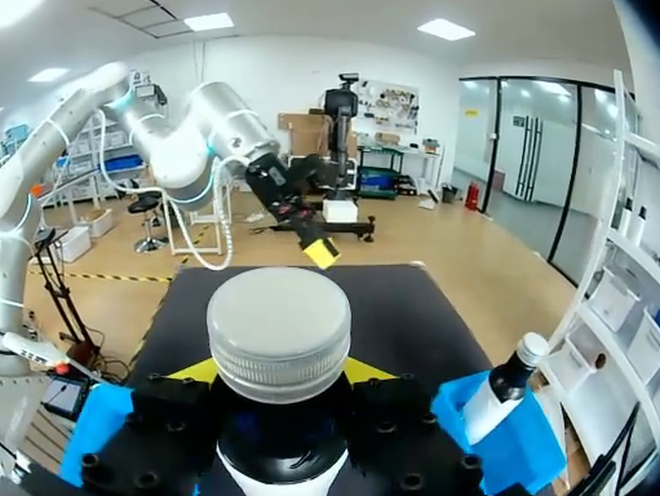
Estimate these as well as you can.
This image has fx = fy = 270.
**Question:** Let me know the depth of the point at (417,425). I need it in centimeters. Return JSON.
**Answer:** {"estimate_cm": 6.6}

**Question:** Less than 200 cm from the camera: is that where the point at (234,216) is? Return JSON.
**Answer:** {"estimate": false}

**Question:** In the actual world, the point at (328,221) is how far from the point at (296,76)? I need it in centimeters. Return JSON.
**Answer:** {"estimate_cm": 261.3}

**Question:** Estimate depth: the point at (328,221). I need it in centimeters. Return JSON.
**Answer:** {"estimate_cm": 258.5}

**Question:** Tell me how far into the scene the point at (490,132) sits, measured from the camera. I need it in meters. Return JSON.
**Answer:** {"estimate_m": 3.621}

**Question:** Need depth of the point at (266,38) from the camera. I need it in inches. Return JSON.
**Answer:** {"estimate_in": 125.5}

